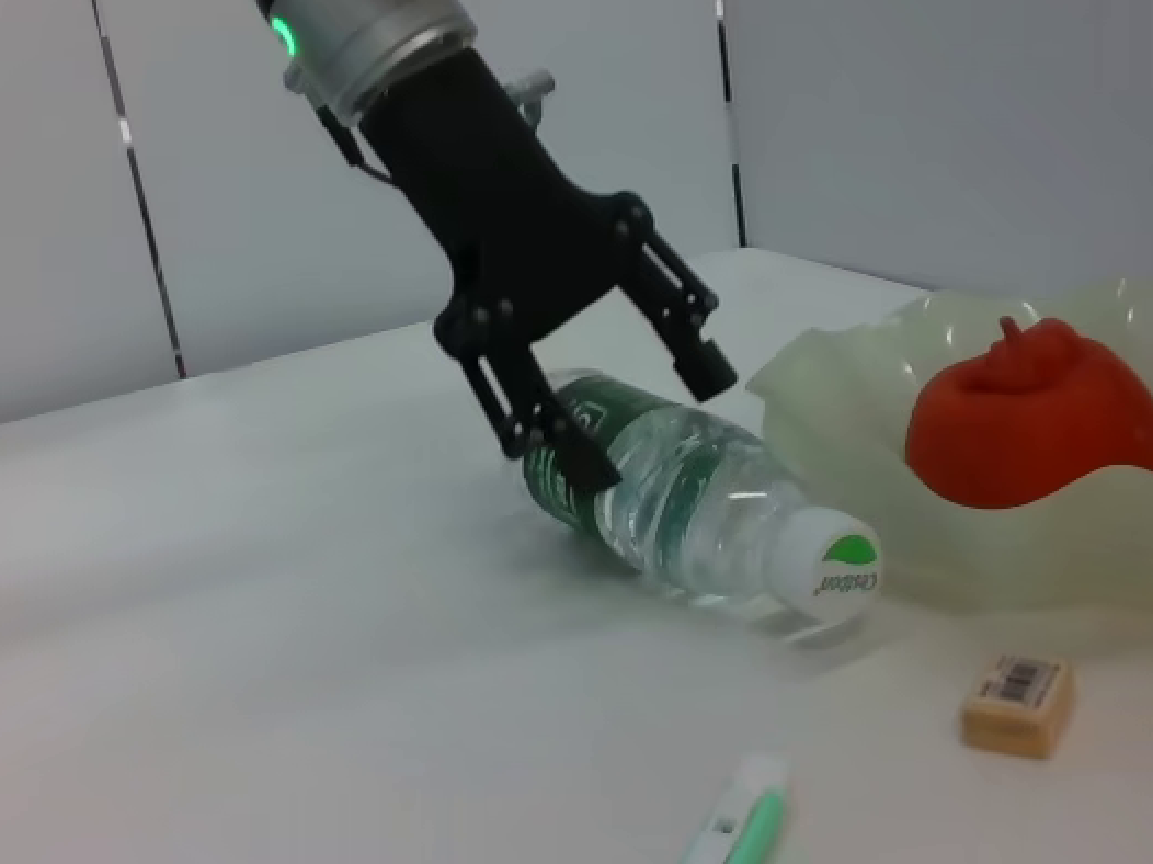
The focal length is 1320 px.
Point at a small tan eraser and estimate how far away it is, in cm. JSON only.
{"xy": [1018, 711], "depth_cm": 34.7}
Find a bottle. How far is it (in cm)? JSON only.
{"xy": [704, 514], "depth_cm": 43.3}
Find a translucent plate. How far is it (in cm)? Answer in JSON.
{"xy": [1129, 536], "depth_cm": 38.3}
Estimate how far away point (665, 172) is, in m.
0.94
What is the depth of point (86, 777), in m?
0.41
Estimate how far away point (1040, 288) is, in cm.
70.5
